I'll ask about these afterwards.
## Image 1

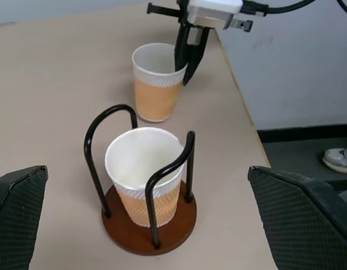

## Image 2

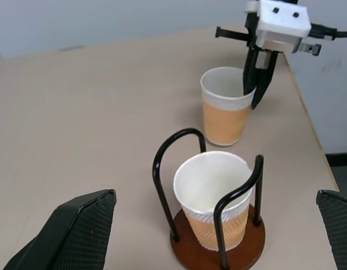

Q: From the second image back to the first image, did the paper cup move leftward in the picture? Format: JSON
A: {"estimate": "yes"}
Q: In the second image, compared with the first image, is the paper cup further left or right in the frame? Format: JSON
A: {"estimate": "right"}
